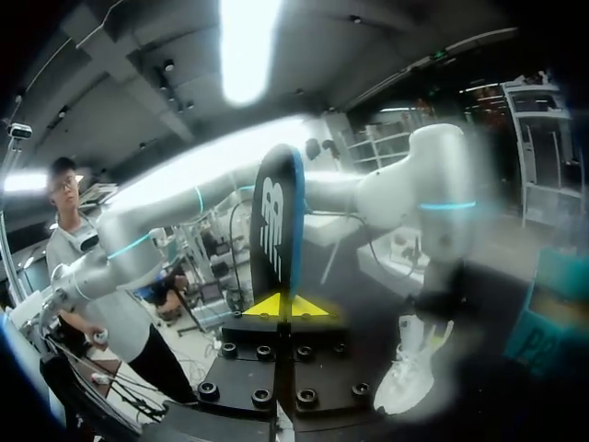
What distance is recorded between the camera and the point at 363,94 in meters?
3.584

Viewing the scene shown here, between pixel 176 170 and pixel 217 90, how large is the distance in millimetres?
2135

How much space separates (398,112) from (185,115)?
4.647 meters

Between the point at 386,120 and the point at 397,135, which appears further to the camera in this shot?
the point at 386,120

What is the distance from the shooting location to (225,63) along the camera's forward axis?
114.1 centimetres

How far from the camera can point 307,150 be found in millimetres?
4433

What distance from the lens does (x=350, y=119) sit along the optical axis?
460.9cm

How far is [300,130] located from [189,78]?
9.691ft

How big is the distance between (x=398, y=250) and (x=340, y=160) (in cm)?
440.4

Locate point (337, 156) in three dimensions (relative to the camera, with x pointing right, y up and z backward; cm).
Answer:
(122.2, 165.1, -456.3)

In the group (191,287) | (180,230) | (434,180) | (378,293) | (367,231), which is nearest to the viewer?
(434,180)

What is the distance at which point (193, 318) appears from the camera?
169.2 centimetres

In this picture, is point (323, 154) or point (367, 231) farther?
point (323, 154)

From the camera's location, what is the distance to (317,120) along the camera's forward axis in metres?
4.478

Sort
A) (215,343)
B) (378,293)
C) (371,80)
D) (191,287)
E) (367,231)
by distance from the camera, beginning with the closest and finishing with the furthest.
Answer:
(378,293) → (367,231) → (215,343) → (191,287) → (371,80)

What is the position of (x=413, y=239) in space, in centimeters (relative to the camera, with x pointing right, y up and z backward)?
(50.8, -7.2, -66.9)

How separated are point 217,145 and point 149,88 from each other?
256.0 cm

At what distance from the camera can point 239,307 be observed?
1.924 metres

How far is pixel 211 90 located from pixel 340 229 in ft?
11.298

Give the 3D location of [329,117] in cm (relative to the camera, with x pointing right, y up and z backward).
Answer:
(106.7, 275.2, -450.8)

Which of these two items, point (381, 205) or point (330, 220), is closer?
point (381, 205)

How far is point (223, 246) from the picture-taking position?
3.212 m

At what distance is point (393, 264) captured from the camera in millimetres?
728
